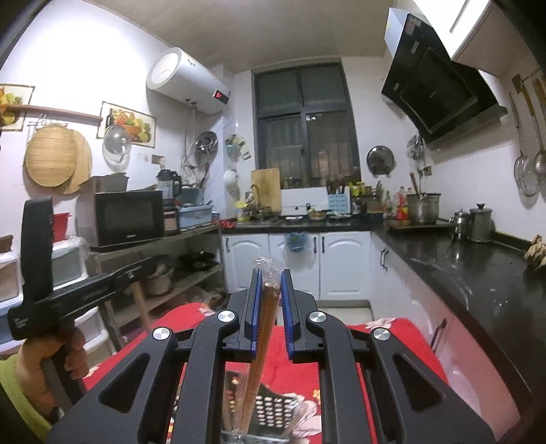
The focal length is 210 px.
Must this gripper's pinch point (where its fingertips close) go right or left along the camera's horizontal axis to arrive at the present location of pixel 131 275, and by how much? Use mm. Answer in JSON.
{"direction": "left", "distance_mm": 135}

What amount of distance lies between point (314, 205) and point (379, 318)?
1313 millimetres

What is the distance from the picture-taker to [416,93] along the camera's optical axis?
865 mm

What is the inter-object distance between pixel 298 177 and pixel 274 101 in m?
1.01

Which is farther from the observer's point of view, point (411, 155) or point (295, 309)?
point (411, 155)

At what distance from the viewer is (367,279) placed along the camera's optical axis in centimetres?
151.3

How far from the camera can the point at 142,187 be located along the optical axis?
1.39 metres

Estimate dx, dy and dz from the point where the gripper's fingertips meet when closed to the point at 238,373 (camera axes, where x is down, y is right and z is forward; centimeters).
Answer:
(16.4, -4.6, 9.9)

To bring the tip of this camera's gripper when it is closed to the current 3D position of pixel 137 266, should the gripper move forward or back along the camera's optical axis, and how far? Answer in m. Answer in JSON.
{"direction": "forward", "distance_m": 0.050}

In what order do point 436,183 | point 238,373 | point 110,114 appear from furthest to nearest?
1. point 436,183
2. point 110,114
3. point 238,373

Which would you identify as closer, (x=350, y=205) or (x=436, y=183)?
(x=436, y=183)

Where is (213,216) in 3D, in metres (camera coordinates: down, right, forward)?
(-0.066, -0.525, 1.841)

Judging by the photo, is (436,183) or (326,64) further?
(326,64)

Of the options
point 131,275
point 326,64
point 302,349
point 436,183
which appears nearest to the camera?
point 302,349

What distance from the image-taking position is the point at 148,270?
193mm

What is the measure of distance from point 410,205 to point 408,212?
56 mm

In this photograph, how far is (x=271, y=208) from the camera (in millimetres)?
2224

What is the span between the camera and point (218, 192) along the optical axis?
6.858 feet

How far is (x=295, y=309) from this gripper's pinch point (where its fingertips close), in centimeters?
4.6

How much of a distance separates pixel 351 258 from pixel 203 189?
5.191 ft

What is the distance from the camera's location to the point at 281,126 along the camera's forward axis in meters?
2.31

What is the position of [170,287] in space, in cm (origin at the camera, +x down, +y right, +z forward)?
(40.4, -64.5, 119.4)

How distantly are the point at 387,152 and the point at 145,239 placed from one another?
2137 millimetres

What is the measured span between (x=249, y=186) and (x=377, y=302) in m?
1.72

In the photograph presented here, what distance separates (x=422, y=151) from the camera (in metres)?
1.39

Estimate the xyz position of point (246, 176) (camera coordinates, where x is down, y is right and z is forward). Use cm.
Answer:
(-53.5, -27.7, 229.0)

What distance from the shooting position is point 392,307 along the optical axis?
0.85 meters
